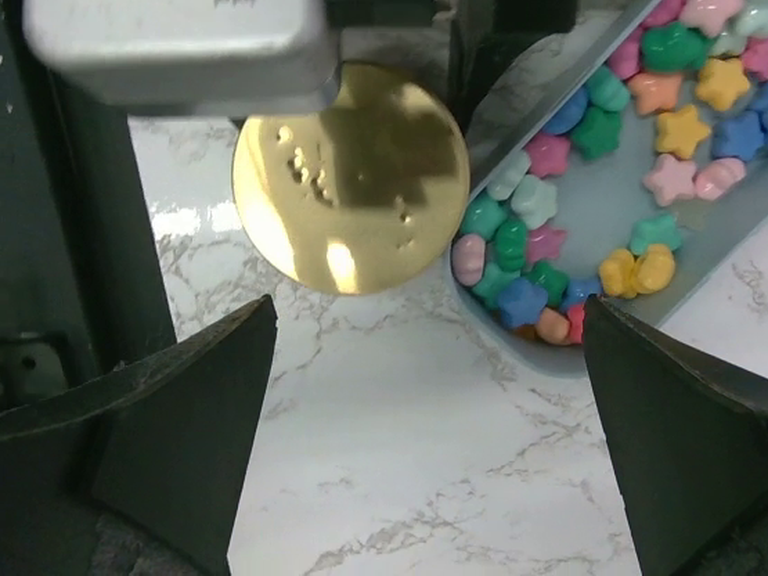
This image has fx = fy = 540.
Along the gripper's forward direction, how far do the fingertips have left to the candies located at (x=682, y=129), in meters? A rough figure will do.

0.11 meters

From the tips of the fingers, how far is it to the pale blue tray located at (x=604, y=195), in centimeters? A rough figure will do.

15 centimeters

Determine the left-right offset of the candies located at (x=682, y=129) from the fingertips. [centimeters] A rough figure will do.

11 centimeters right

